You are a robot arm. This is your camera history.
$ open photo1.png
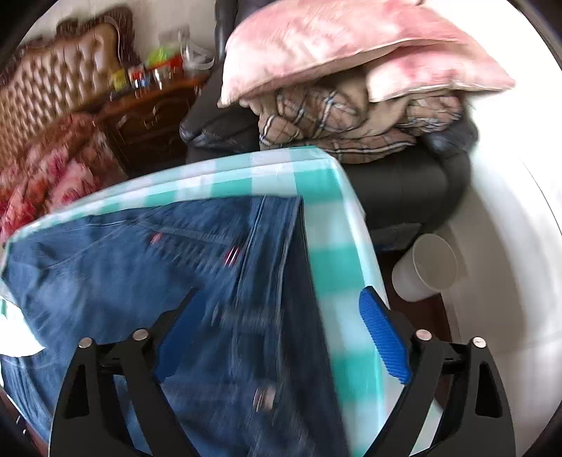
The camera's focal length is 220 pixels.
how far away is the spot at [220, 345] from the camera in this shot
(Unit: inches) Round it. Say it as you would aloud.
six inches

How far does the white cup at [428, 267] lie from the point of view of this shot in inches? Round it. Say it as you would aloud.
twenty-eight inches

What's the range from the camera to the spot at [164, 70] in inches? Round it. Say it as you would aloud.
twenty-six inches

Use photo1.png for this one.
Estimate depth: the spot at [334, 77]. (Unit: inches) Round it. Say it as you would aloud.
seventeen inches

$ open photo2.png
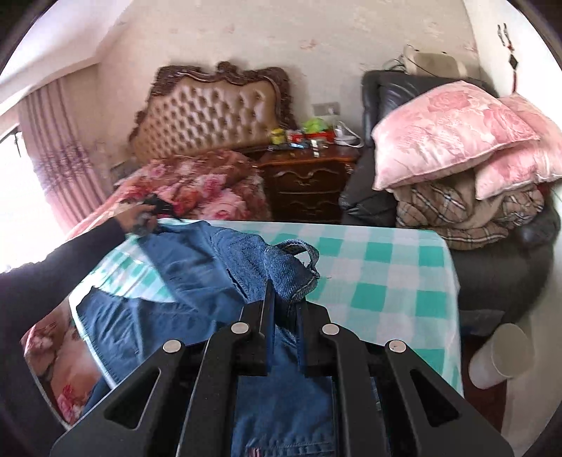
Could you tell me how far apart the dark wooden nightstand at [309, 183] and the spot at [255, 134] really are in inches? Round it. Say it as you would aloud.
twenty-six inches

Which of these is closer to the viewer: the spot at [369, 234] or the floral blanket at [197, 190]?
the spot at [369, 234]

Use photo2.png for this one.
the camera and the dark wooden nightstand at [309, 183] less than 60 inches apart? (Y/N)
Y

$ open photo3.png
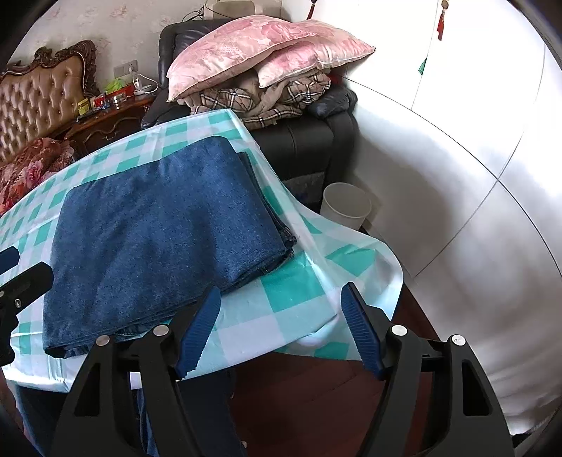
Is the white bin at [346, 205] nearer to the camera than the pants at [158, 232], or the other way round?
the pants

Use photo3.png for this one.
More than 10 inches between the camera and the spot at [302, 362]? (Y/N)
Y

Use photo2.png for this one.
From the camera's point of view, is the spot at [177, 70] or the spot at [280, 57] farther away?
the spot at [177, 70]

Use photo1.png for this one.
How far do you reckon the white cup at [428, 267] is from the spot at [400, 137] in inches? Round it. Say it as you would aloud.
twenty-one inches

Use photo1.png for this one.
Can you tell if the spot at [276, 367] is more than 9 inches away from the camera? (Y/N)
N

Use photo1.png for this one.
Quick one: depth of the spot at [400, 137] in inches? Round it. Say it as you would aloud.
nineteen inches

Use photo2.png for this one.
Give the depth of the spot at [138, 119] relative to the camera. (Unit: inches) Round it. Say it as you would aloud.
seventy-two inches

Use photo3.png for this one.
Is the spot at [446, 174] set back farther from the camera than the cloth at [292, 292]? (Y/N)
Y

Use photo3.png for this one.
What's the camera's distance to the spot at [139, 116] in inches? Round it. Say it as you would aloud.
thirty-three inches

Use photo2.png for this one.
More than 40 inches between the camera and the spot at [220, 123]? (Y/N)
Y

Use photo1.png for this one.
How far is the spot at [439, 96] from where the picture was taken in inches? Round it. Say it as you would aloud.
fifteen inches

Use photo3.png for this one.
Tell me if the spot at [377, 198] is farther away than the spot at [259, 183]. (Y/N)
Y

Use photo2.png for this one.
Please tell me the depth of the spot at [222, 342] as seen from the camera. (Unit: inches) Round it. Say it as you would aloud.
three inches

